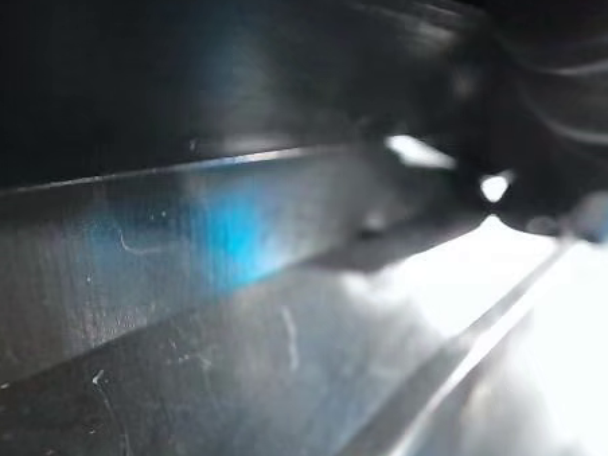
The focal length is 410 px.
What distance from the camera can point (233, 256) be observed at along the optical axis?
0.11 meters

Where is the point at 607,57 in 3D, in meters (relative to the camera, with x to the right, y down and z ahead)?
(0.078, -0.044, 0.103)

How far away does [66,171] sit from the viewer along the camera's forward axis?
0.09 metres

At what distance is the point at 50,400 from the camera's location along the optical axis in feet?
0.27

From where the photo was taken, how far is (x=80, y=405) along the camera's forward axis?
0.272 feet

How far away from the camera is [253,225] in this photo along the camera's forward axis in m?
0.12

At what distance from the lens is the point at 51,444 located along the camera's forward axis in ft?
0.26

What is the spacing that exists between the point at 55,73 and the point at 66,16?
0.034 ft

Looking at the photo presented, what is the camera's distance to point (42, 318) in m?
0.08

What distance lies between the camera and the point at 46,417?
3.13 inches

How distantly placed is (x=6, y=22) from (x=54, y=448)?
7.2 centimetres

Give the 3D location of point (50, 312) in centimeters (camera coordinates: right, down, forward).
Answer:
(-5.1, 1.7, 8.5)

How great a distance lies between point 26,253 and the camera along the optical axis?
8.6 centimetres

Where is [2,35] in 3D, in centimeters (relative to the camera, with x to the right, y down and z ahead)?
(-4.3, -2.7, 6.3)
